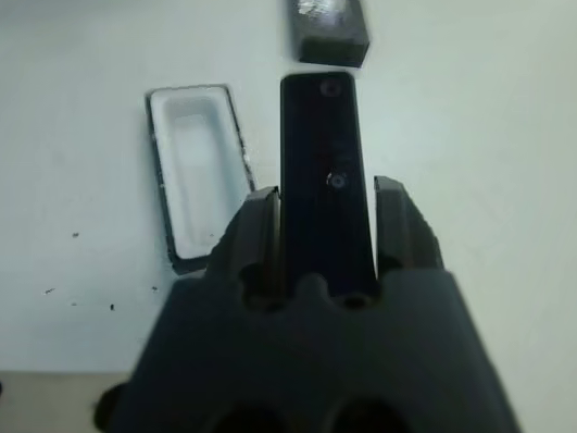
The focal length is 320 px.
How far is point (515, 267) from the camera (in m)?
0.231
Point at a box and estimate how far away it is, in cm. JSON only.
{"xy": [195, 168], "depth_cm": 19.4}
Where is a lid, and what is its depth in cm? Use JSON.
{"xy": [327, 0], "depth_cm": 24.8}
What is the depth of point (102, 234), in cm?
17.5
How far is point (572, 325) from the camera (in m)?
0.226
